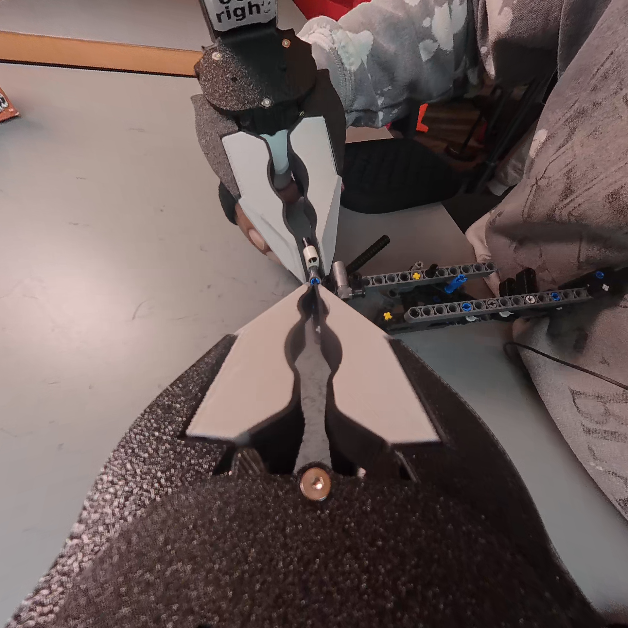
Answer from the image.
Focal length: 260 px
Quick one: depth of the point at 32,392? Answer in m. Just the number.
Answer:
0.159
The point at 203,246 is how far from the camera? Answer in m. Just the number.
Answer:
0.241
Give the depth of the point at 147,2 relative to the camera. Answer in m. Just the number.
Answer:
0.573
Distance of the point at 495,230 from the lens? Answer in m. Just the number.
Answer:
0.243
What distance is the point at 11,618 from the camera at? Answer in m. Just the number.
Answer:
0.110
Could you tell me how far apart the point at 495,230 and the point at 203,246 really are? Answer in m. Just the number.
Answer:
0.269
